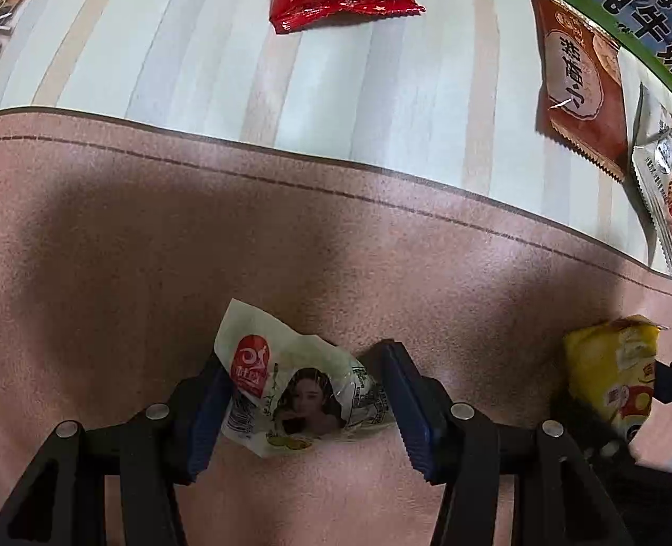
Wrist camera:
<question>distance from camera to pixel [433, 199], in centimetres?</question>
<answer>Approx. 10.1 cm</answer>
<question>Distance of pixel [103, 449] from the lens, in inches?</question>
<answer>Approx. 2.1 in</answer>
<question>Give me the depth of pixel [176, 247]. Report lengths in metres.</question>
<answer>Approx. 0.093 m</answer>
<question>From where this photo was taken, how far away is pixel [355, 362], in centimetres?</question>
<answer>Approx. 10.2 cm</answer>
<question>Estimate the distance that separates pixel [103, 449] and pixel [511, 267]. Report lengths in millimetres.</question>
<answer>Approx. 137 mm</answer>
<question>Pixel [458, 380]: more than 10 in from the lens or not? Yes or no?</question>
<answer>No</answer>
